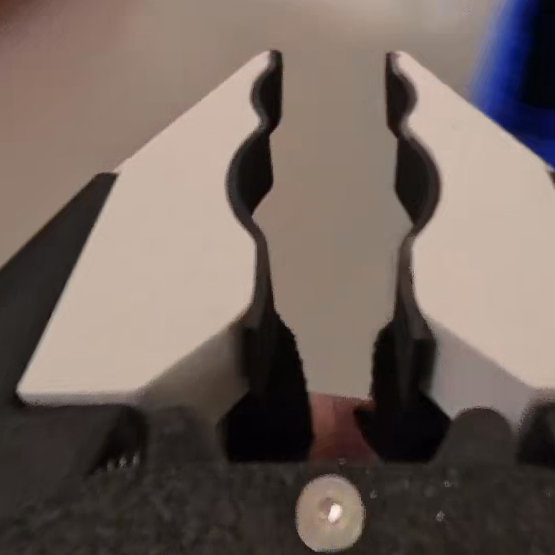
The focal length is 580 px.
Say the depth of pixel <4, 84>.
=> 36.2 cm
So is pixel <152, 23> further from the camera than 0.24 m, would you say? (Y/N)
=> Y
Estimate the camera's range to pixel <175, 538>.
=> 5.7 cm
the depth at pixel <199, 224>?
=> 8.7 cm
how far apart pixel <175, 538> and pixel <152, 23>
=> 39.9 cm
